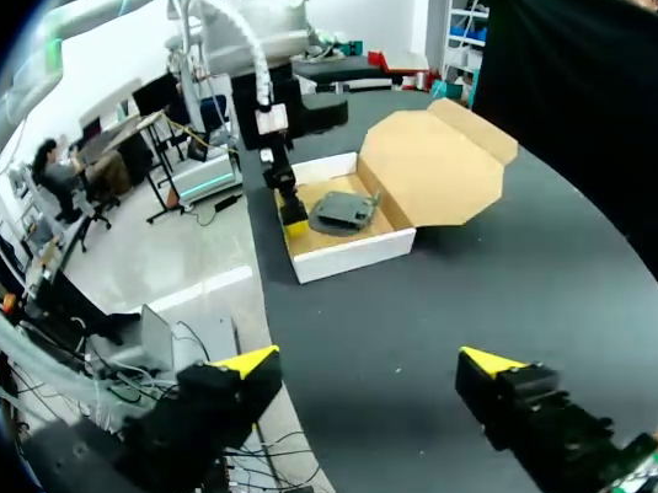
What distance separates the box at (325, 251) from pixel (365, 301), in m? 0.070 meters.
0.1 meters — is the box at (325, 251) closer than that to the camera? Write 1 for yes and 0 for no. 0
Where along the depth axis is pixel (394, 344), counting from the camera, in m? 0.237 meters.
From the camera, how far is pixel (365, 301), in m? 0.274 meters.
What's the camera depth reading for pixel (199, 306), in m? 1.165 meters.
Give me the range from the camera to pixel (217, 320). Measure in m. 1.013 meters.
